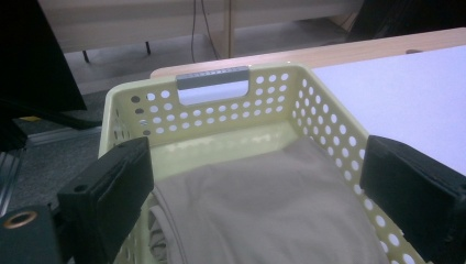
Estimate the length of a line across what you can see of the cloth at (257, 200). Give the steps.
Real size ≈ 17.2 cm
Endpoints: (157, 200), (357, 200)
Size in the image = 357 − 157 = 200 px
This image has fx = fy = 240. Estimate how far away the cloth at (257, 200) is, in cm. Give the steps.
Depth = focal length × real size / size in the image = 240 × 17.2 / 200 = 20.6 cm
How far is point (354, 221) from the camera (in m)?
0.194
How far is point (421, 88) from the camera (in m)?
0.384
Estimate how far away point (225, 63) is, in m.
0.459
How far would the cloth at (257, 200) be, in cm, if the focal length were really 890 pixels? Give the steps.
Depth = focal length × real size / size in the image = 890 × 17.2 / 200 = 76.5 cm
